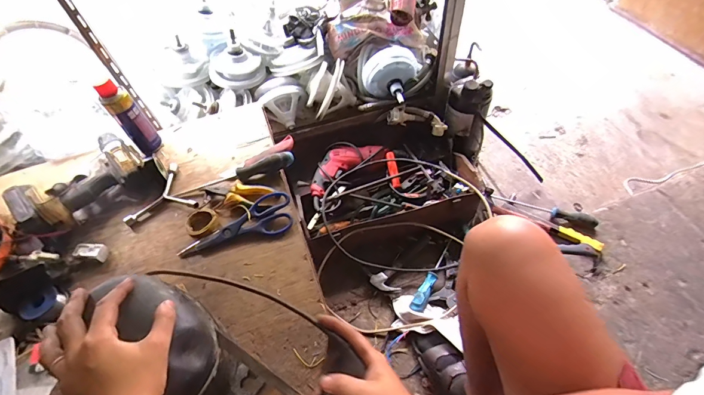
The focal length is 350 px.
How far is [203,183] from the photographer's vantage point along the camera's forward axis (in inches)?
27.72

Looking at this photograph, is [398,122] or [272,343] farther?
[398,122]

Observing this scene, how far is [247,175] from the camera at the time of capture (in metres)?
0.685

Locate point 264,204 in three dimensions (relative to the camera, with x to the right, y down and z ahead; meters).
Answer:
(-0.161, 0.014, 0.644)

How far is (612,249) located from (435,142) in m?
0.528

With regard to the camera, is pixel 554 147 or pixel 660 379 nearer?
pixel 660 379

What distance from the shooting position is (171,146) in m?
0.768

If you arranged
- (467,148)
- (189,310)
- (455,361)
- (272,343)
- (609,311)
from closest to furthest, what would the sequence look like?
(189,310), (272,343), (455,361), (609,311), (467,148)

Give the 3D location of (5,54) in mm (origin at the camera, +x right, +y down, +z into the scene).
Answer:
(-862, -356, 872)

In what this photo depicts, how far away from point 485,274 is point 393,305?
440 millimetres

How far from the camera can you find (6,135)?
2.686 feet

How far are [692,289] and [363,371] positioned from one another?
906mm

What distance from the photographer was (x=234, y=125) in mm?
801

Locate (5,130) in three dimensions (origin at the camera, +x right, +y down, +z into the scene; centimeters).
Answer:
(-80.4, -15.4, 81.1)

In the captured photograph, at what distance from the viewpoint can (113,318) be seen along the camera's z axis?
0.348 m

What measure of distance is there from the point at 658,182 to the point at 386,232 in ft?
2.646

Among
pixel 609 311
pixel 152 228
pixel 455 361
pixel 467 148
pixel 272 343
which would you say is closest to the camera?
pixel 272 343

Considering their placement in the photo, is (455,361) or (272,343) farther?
(455,361)

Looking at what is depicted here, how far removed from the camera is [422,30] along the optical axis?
37.74 inches

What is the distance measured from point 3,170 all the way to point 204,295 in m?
0.670

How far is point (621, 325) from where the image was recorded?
798 mm

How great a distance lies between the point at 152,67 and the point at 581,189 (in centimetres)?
126.4

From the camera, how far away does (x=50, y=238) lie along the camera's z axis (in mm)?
628
